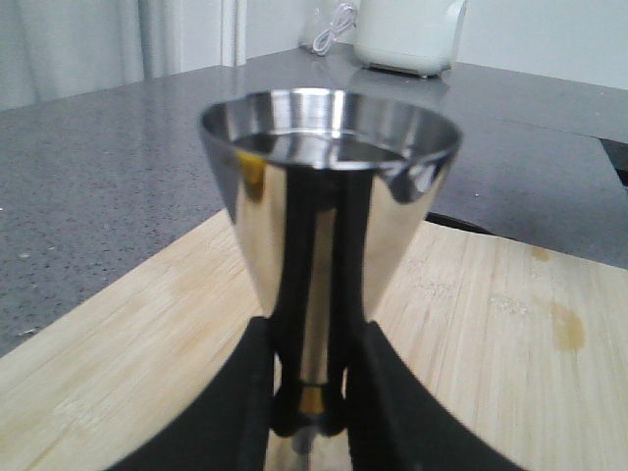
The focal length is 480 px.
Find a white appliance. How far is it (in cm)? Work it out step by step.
Pixel: (410, 36)
Edges: (356, 38), (458, 38)
Size in pixels = 458 − 356 = 102 px
Actual size ≈ 19.8 cm
Depth = focal length × actual size / size in pixels = 480 × 19.8 / 102 = 93.2 cm
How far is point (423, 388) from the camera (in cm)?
8.0
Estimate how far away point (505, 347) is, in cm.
23.2
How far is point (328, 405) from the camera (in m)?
0.089
